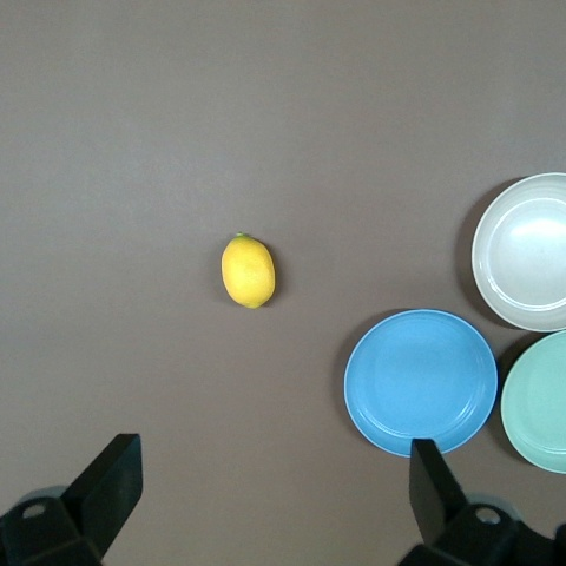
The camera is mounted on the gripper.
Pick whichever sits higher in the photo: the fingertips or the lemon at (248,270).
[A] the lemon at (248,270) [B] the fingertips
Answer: A
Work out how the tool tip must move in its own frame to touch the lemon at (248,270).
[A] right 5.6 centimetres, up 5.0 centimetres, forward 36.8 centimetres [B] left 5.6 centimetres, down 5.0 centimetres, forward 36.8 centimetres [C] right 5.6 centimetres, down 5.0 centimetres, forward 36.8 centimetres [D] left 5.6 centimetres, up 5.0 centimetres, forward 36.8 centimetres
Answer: D
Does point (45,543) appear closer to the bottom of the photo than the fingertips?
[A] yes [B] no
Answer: A
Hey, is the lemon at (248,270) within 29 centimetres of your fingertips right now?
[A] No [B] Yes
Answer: A
